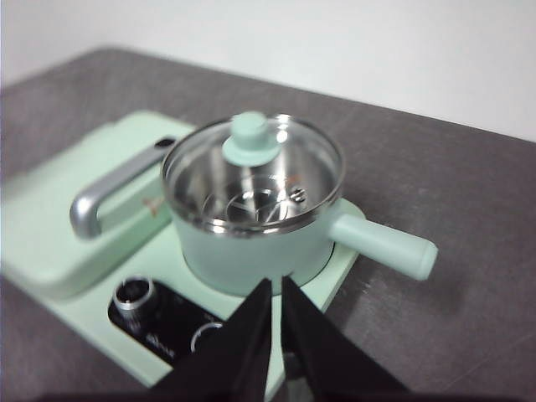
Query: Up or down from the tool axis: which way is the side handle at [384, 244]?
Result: down
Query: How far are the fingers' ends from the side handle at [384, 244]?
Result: 19.1 centimeters
